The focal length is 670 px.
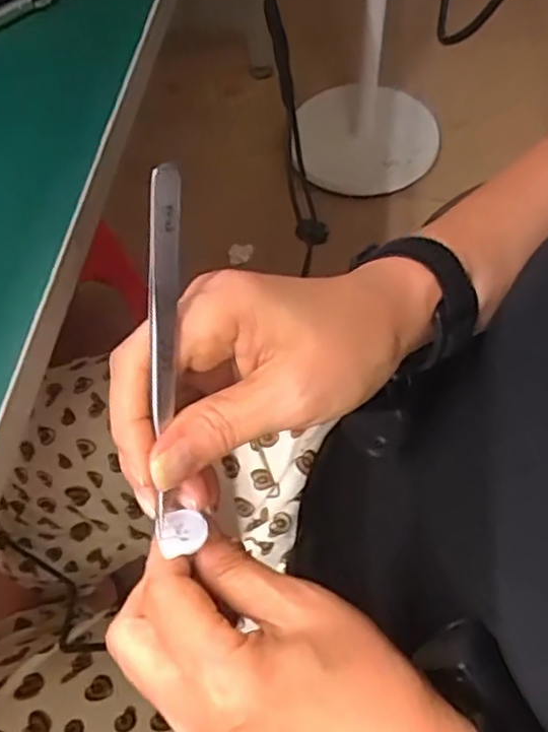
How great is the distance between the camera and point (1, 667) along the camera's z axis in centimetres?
45.6

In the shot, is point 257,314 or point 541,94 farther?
point 541,94

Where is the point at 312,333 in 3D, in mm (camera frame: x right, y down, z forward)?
(14, -12, 241)

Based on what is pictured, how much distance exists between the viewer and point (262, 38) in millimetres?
1383

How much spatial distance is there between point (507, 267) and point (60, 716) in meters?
0.367

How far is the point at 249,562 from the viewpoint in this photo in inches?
10.12

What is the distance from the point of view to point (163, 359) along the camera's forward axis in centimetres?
22.9

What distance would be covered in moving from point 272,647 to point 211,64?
1294 mm

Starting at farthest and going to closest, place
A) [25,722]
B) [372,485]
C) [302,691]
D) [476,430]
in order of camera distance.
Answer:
[25,722], [372,485], [476,430], [302,691]

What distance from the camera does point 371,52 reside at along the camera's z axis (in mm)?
1212

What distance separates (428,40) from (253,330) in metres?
1.192

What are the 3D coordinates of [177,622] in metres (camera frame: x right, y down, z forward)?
(-0.032, 0.086, 0.224)

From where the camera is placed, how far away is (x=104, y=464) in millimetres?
520

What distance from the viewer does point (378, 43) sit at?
1173 millimetres

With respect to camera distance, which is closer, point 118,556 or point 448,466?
point 448,466

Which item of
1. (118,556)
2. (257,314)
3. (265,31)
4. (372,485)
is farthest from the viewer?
(265,31)

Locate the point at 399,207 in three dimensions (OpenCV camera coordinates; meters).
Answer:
(0.230, -0.290, 1.224)

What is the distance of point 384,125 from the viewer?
126.1 centimetres

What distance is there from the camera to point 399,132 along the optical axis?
1.225 m

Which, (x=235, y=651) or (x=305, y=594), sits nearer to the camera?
(x=235, y=651)

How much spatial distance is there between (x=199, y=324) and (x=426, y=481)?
151mm

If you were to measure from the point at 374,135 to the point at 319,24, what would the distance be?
34.5cm

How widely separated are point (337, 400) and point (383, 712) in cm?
10.5
